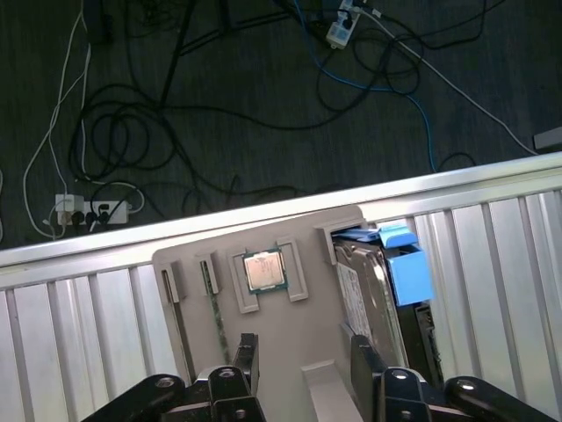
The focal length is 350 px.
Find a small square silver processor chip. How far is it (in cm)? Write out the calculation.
Location: (264, 267)
Edges: (261, 252), (268, 289)
Size in the image = √((268 − 261)² + (289 − 252)²) = 38 px
True size ≈ 3.5 cm
Depth = focal length × true size / size in the image = 350 × 3.5 / 38 = 32.2 cm
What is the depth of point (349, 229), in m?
0.30
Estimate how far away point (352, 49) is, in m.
1.16
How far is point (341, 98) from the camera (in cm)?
115.4
